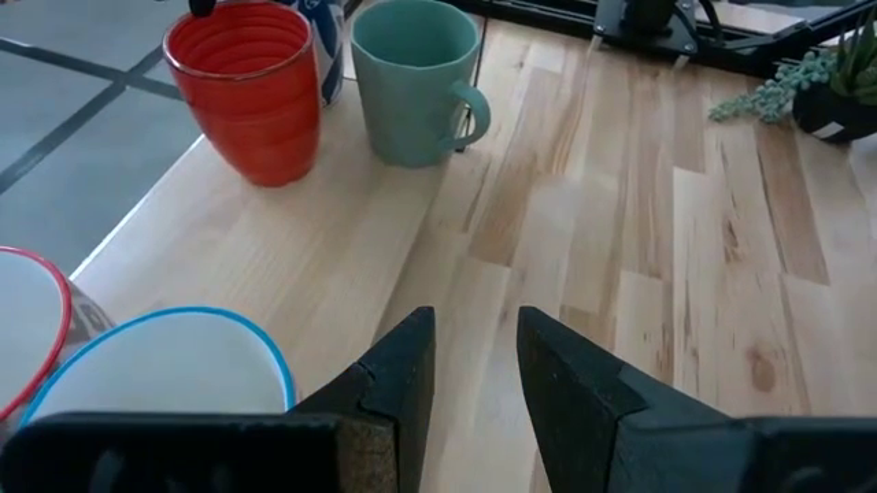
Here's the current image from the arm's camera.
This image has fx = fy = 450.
A curtain drawn sideways across the camera's view hides the red-and-white patterned mug located at x=52, y=319 sooner than the teal green mug located at x=415, y=40. Was it drawn from the right or left?
A: right
B: left
-> B
If a pointer landed on the teal green mug located at x=415, y=40 when it was meant for the red-and-white patterned mug located at x=52, y=319, which direction would correct it, left or right?
A: right
B: left
-> B
To slide the red mug located at x=239, y=52 to the horizontal centre of the photo, which way should it move, right or left?
A: right
B: left
-> A
If a level laser beam moves downward across the image from its top, which of the red-and-white patterned mug located at x=52, y=319 or the red mug located at x=239, y=52 does it cross first?
A: the red-and-white patterned mug
B: the red mug
-> B
Picture a shutter sliding down over the image from the top. Which gets covered first: the red mug located at x=239, y=52 or the red-and-white patterned mug located at x=52, y=319?
A: the red-and-white patterned mug
B: the red mug
-> B
Suppose you list the objects from nearest to farthest relative to the camera. Is the red-and-white patterned mug located at x=52, y=319 listed later than the red mug located at x=239, y=52?
A: yes
B: no
-> B
